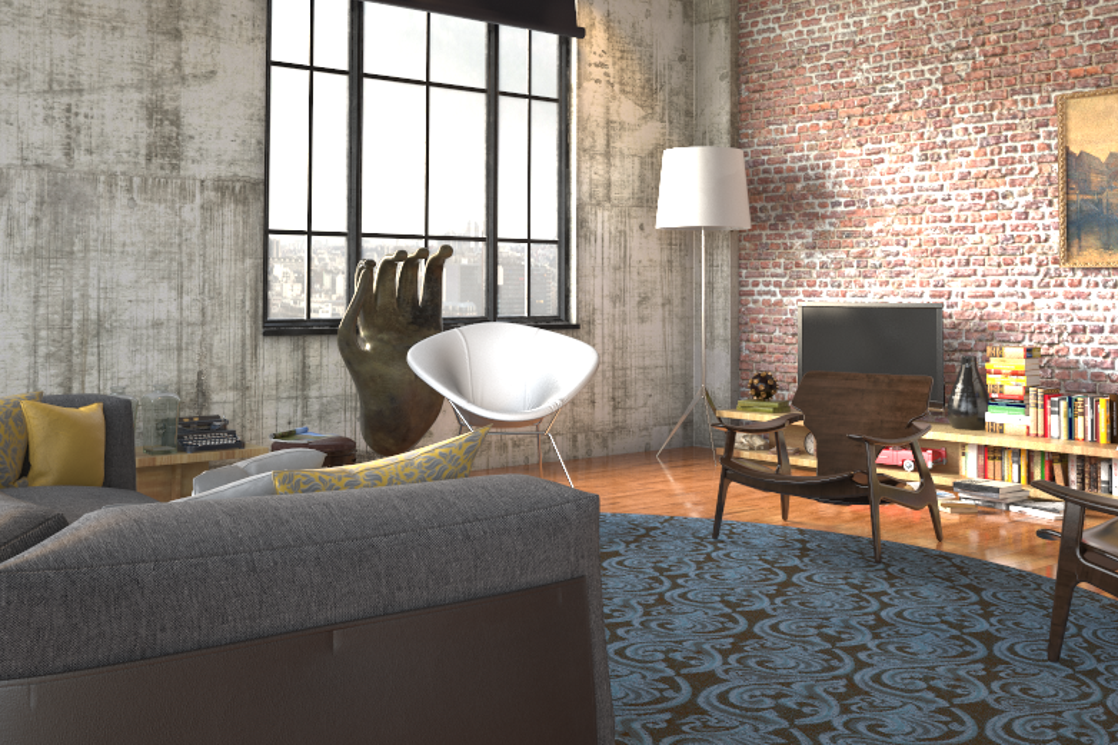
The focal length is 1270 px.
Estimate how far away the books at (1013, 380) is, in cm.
778.8
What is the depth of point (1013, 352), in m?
7.769
